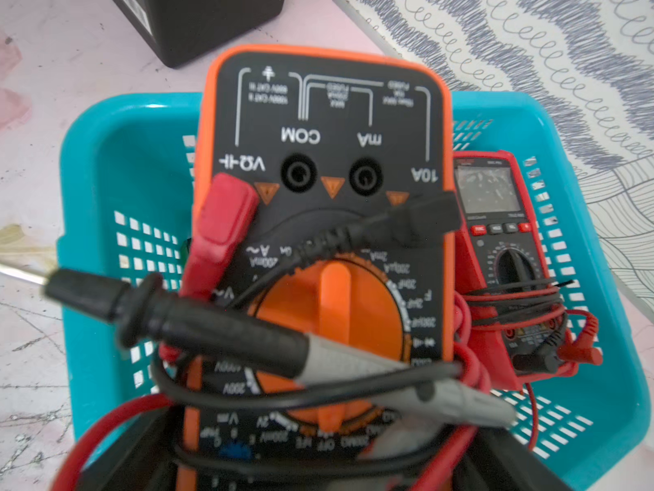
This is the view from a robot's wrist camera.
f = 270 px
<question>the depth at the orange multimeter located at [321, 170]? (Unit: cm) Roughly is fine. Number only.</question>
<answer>8</answer>
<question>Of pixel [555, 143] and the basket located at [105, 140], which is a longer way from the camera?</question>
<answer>pixel [555, 143]</answer>
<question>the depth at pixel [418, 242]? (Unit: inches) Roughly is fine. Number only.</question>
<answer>3</answer>
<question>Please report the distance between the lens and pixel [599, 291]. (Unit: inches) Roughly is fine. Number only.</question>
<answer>9</answer>
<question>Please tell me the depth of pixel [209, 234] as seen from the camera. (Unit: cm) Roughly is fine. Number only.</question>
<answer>6</answer>
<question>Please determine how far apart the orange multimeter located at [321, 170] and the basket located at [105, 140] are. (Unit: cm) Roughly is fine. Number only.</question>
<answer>12</answer>
